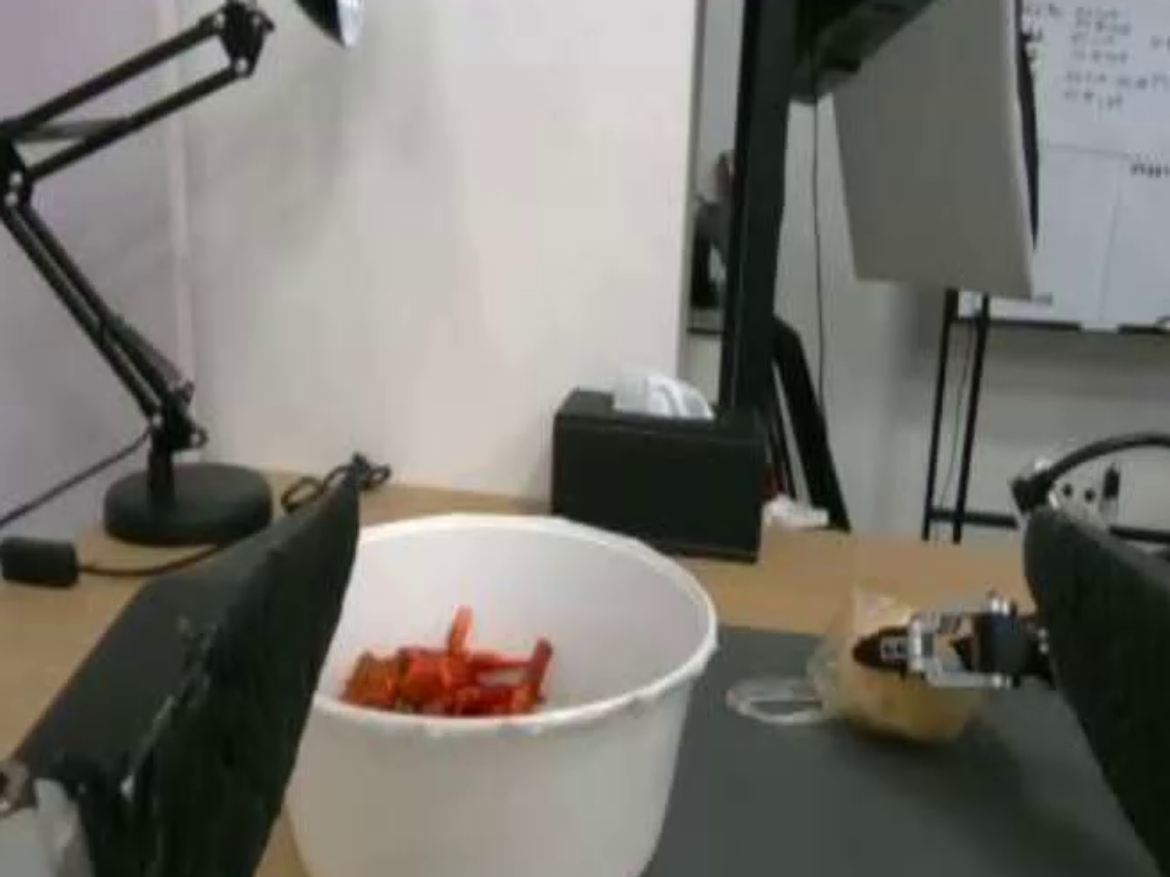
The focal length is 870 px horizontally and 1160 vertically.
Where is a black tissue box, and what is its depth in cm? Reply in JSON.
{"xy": [673, 482], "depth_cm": 79.6}
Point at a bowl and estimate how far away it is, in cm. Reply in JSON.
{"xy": [459, 833], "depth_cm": 34.9}
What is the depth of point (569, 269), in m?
0.891
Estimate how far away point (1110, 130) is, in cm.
269.7
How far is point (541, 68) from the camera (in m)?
0.854
